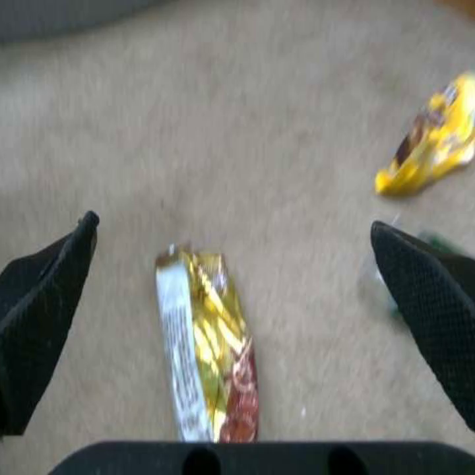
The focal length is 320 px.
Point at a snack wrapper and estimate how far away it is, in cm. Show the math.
Pixel: (208, 343)
Edge pixels: (165, 351), (251, 337)
Size in the image = sqrt((251 - 165)^2 + (351 - 337)^2) = 87 px
Actual size: about 6.6 cm
Depth = focal length * actual size / size in the image = 320 * 6.6 / 87 = 24.3 cm
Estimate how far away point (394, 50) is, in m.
0.569
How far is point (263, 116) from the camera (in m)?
0.425
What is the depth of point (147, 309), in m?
0.261
